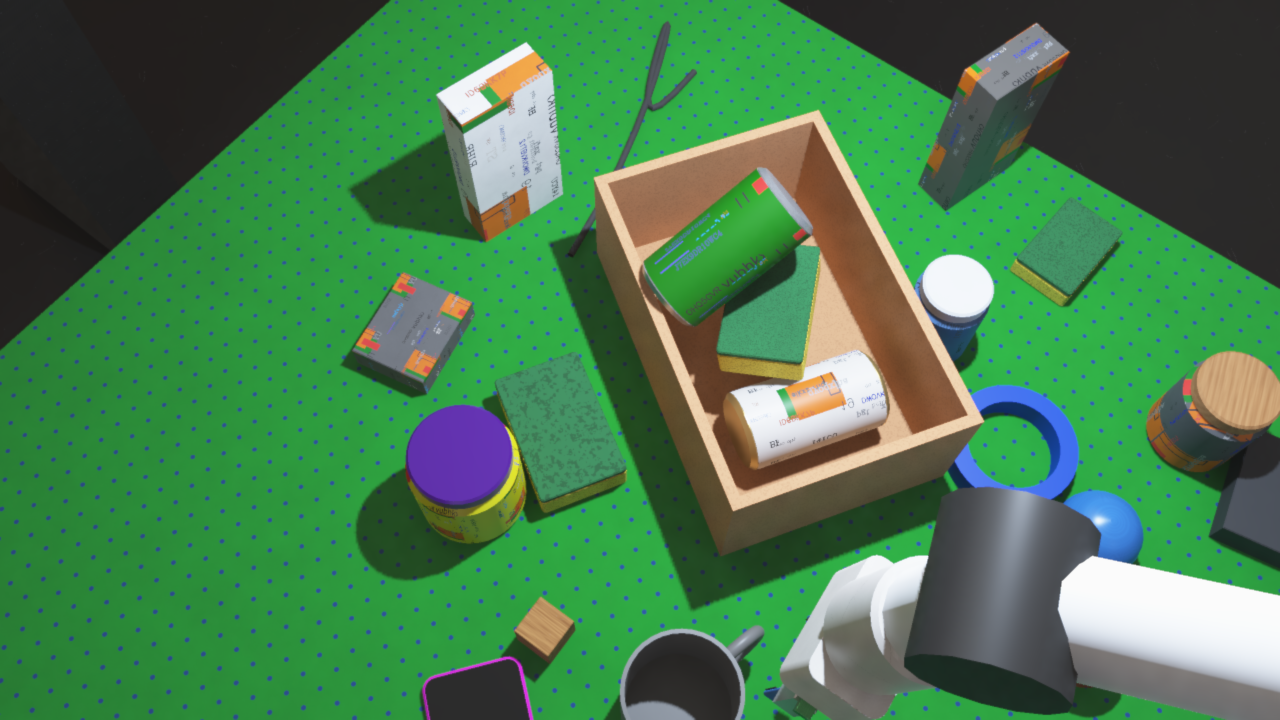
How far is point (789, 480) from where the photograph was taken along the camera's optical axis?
0.825 m

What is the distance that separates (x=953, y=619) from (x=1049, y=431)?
0.512 meters

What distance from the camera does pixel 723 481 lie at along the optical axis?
82.4cm

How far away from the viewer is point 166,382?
0.983 m

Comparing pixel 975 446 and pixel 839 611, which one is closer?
pixel 839 611

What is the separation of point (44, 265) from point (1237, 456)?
6.288ft

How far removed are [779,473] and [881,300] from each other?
0.165m

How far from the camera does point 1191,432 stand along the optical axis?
2.978ft

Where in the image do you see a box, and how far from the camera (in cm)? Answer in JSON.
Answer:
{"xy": [503, 140], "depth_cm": 93.8}

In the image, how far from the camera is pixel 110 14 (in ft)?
7.500

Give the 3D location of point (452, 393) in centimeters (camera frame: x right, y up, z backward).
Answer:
(-16.0, -2.9, -98.1)

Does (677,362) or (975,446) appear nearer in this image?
(677,362)

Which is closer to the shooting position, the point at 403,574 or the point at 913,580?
the point at 913,580

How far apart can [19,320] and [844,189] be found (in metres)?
1.635

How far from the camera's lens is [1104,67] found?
88.90 inches

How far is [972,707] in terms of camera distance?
0.876 metres

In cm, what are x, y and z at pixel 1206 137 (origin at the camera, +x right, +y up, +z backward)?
(108.1, 42.5, -219.0)

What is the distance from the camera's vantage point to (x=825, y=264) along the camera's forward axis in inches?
40.78
